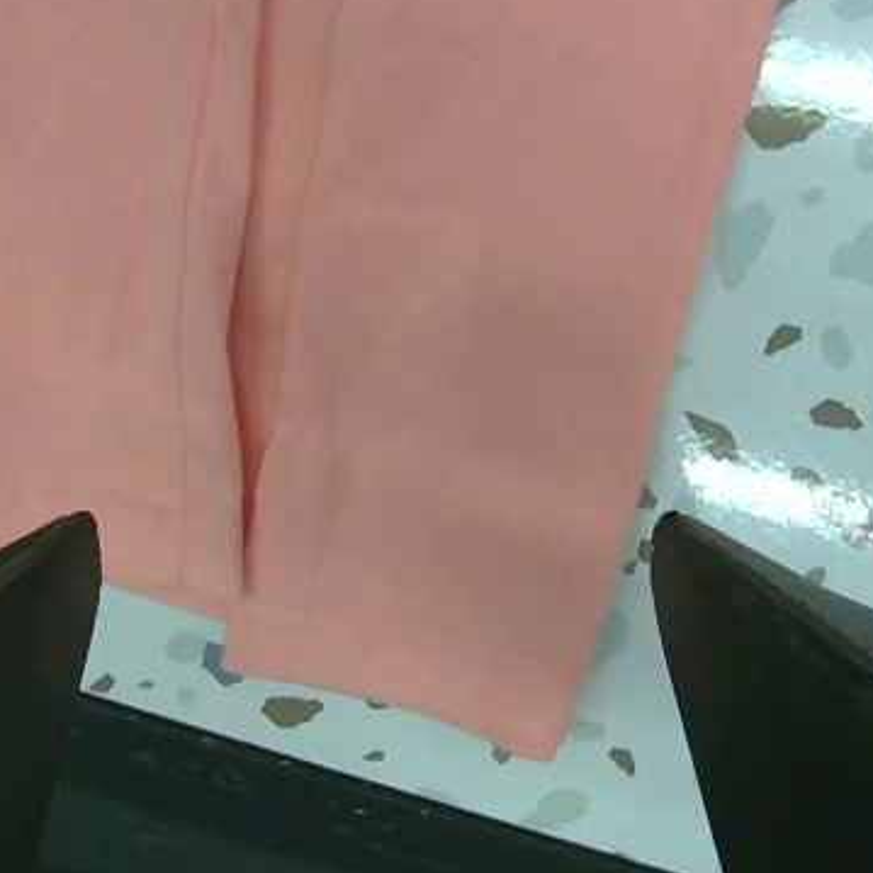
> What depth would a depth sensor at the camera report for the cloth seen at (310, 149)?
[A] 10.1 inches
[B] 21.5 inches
[A] 10.1 inches
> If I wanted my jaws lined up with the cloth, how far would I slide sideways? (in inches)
Left: 0.7 inches
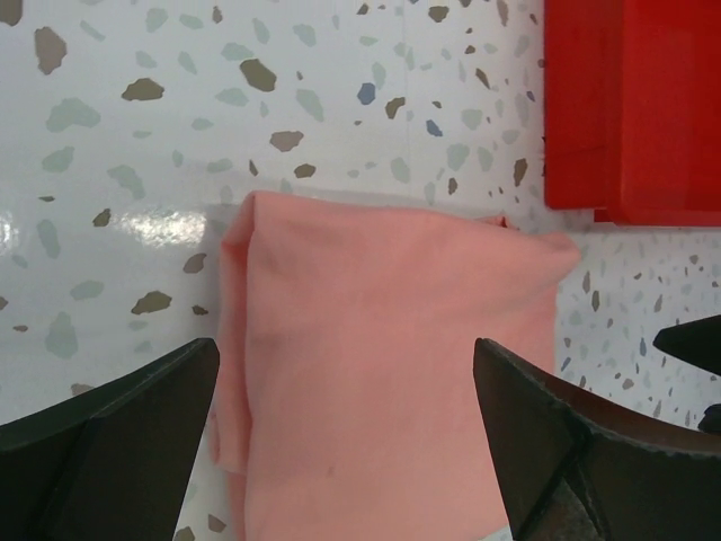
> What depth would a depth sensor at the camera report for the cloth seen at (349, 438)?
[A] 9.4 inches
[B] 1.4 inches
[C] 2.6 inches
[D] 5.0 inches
[A] 9.4 inches
